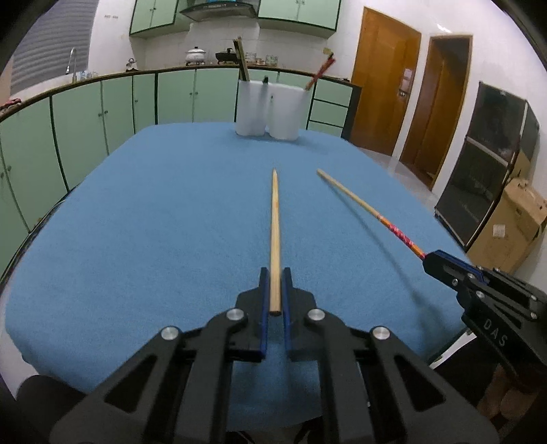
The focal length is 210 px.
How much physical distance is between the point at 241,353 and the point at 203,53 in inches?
104.33

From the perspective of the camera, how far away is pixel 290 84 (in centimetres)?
171.8

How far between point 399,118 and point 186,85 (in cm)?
274.2

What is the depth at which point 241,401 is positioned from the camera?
0.276ft

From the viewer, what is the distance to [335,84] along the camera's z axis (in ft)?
5.511

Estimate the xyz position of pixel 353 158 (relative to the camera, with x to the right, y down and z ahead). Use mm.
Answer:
(174, -145, 428)

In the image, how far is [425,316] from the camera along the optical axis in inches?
5.42

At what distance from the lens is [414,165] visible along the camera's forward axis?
99.74 inches

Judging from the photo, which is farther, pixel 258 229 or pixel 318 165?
pixel 318 165

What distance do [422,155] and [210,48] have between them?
10.650 feet

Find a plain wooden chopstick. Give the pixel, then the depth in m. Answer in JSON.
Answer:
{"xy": [274, 222], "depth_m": 0.186}

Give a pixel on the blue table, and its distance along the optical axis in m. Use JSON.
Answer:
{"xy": [137, 222], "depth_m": 0.179}

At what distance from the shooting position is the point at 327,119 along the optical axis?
192.7 cm

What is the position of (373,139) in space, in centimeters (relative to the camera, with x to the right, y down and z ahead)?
(138.3, -118.0, 254.2)

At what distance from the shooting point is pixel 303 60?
1.944 metres

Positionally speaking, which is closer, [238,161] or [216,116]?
[238,161]

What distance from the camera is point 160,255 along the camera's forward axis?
0.154 meters

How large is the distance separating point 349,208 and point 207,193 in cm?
17.5

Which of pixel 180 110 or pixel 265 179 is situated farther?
pixel 180 110
